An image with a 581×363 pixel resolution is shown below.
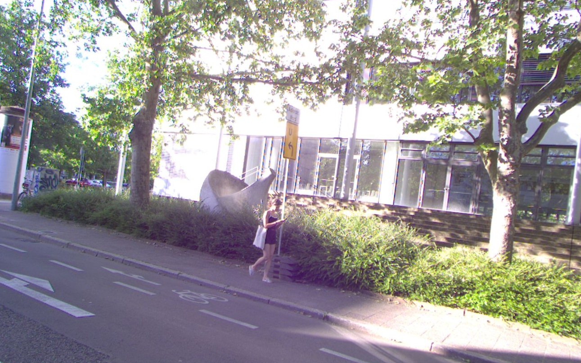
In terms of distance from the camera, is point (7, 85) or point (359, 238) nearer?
point (359, 238)

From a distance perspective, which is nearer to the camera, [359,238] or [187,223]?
[359,238]

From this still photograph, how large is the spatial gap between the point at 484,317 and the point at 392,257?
6.20ft

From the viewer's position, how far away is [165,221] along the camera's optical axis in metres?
11.7

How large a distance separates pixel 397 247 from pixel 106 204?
9313 millimetres

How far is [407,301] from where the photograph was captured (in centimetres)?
813

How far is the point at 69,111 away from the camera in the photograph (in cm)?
4362

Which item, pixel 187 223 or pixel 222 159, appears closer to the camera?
pixel 187 223

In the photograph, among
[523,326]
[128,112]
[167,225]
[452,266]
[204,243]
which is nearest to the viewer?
[523,326]

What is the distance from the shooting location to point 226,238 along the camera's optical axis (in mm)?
10562

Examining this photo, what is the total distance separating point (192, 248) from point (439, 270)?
603 centimetres

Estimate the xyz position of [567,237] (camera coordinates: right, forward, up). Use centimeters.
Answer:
(862, 1391, -168)

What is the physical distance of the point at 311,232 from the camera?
9757 millimetres

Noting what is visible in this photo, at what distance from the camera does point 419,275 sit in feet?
26.9

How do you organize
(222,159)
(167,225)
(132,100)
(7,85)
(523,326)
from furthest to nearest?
(7,85)
(222,159)
(132,100)
(167,225)
(523,326)

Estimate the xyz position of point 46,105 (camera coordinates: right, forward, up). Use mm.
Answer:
(-21910, 39743, 6543)

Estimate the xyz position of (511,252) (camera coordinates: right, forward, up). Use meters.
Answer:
(3.97, 7.99, -1.23)

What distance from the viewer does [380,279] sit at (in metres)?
8.50

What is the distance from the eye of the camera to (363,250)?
8802 mm

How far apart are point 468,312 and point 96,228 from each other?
10.5 m

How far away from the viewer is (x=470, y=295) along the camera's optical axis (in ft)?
25.2

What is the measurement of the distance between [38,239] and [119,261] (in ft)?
10.6

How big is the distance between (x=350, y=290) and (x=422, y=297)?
1.39m
